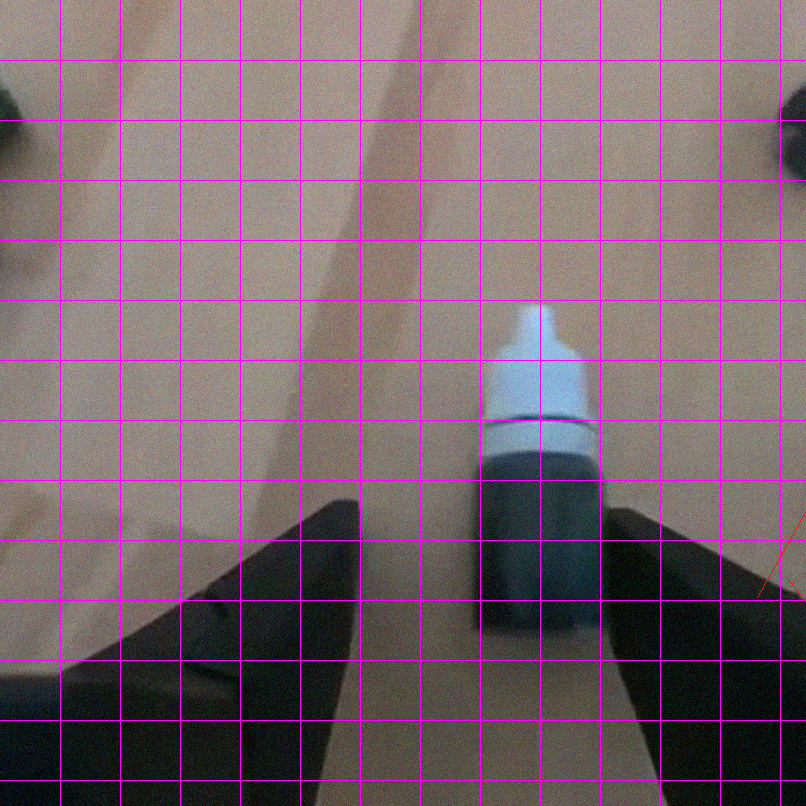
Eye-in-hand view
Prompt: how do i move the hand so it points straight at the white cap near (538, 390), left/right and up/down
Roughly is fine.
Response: right by 1 centimetre, then up by 2 centimetres

